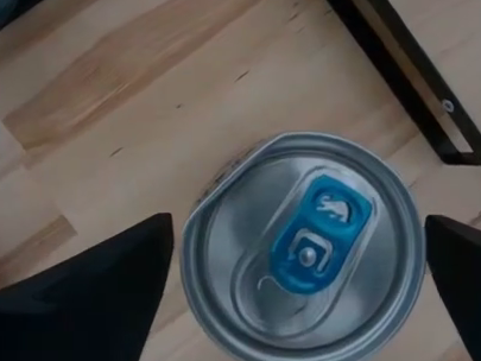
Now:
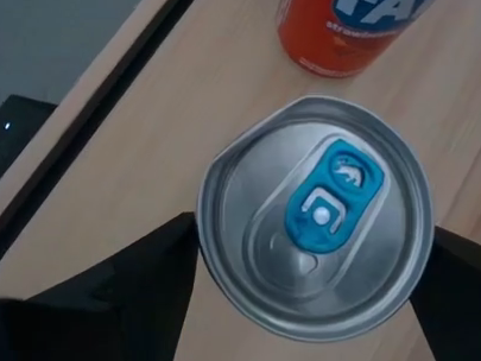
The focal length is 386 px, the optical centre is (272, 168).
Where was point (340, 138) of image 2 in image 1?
moved
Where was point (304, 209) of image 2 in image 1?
moved
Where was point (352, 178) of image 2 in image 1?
moved
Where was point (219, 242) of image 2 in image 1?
moved
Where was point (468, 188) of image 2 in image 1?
out of view
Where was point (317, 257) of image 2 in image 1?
moved
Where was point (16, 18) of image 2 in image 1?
out of view
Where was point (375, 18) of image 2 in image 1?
out of view
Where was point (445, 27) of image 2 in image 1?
out of view
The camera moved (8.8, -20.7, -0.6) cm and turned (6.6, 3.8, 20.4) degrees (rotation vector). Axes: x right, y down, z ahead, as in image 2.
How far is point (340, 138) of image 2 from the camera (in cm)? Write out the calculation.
Match in image 1: it moved, so can't triangulate
Depth by eye ≈ 8.5 cm
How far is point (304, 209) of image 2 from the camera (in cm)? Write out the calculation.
Match in image 1: it moved, so can't triangulate
Depth by eye ≈ 8.2 cm
